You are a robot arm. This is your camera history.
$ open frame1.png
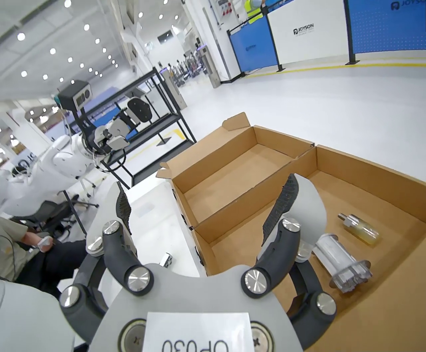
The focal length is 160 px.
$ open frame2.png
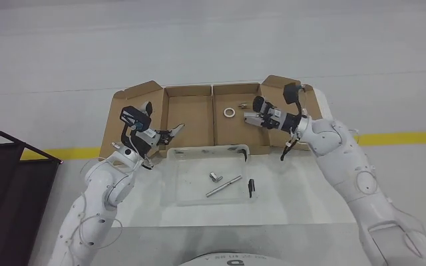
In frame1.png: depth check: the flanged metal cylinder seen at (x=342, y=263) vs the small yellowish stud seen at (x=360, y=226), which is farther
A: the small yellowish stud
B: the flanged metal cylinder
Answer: A
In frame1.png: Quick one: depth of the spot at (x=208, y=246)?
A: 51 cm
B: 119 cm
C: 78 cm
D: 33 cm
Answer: D
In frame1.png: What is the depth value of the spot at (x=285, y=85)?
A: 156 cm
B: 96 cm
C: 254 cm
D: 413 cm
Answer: C
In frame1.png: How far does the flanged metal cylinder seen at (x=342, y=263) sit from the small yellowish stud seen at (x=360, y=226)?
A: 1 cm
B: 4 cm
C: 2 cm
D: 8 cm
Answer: D
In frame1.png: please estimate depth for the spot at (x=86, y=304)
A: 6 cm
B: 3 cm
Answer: A
